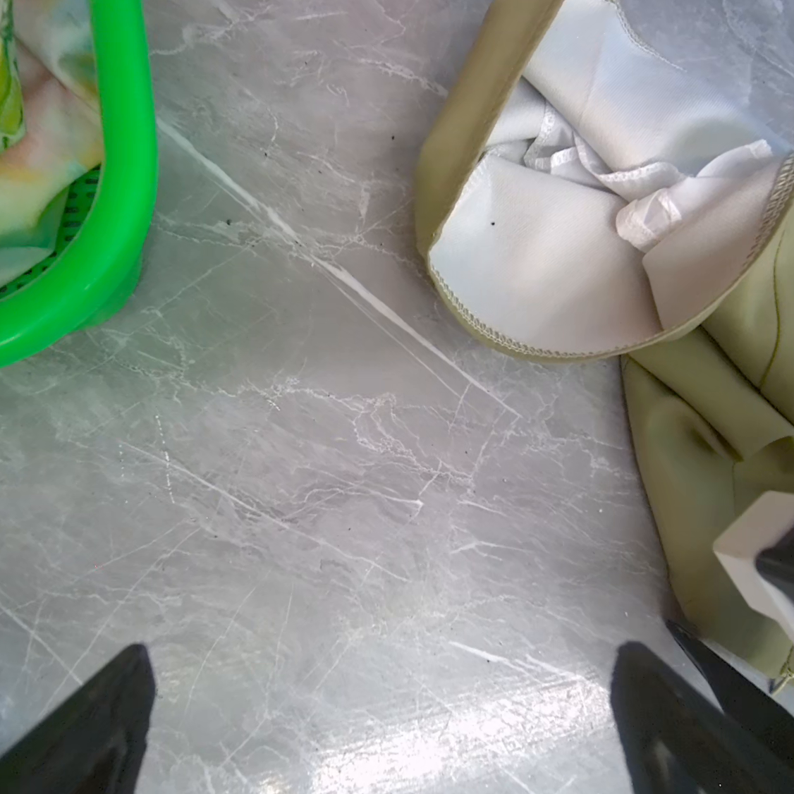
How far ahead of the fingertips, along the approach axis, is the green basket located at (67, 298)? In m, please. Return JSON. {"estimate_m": 0.076}
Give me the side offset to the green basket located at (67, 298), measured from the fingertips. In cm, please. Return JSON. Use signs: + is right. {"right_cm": -9.5}
